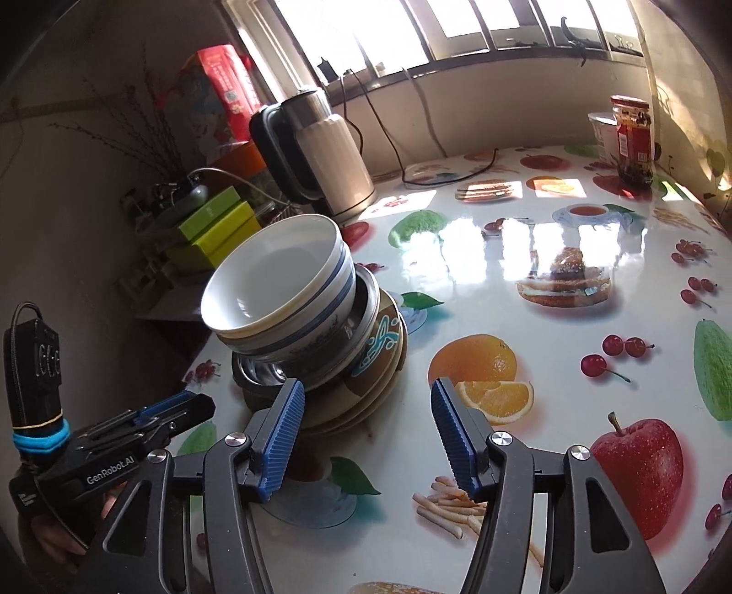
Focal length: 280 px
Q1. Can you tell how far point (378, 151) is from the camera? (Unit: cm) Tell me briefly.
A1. That's 60.8cm.

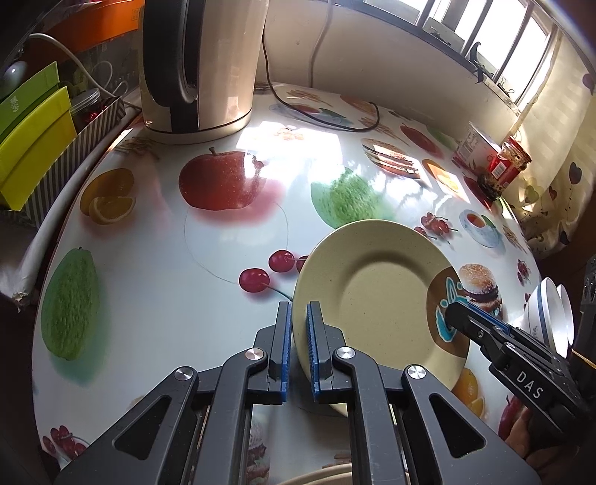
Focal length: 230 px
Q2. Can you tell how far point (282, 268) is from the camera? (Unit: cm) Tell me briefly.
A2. That's 16.4cm.

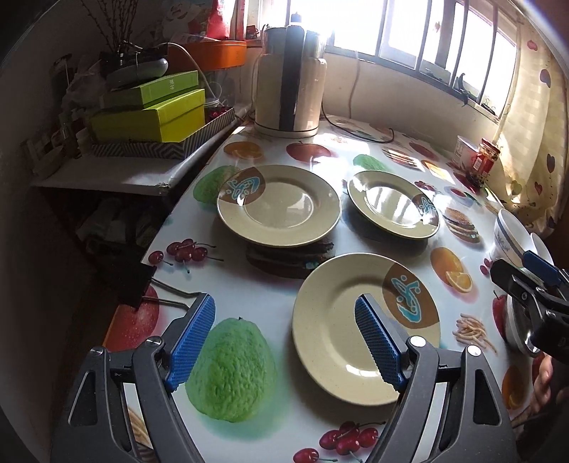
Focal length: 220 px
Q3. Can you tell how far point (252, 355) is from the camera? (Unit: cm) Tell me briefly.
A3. That's 15.9cm.

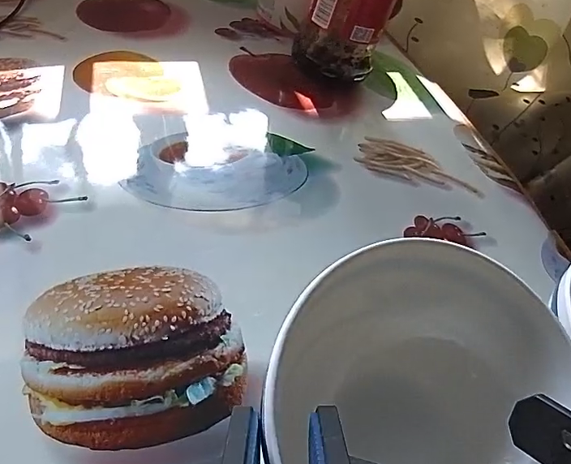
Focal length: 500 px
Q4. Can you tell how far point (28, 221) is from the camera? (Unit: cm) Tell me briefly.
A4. That's 22.2cm.

